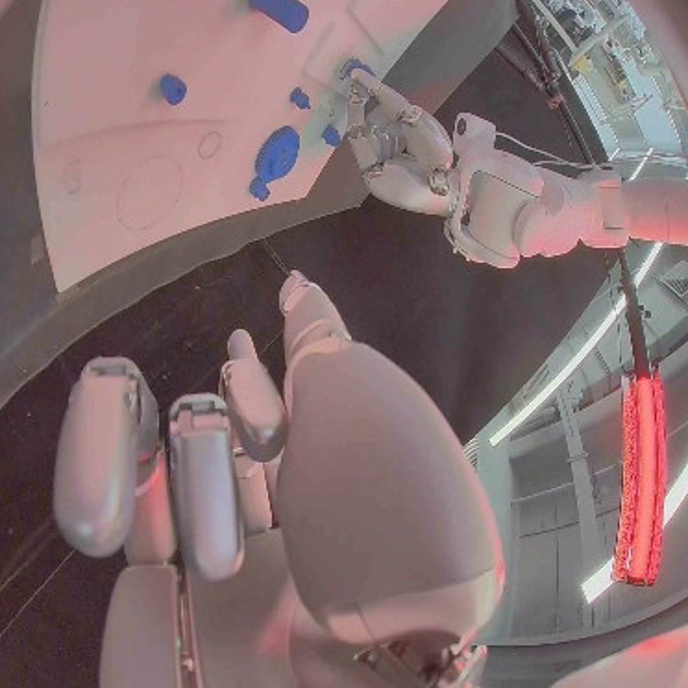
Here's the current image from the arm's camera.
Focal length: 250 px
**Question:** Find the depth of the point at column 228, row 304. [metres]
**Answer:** 0.782 metres

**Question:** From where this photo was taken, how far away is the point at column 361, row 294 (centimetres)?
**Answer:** 103.5 centimetres

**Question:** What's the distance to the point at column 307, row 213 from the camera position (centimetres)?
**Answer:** 50.2 centimetres

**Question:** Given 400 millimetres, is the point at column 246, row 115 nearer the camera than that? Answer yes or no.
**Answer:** yes

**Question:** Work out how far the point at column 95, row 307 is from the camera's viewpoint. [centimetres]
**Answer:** 17.2 centimetres

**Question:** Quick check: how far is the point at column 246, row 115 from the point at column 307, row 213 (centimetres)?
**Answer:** 32.4 centimetres

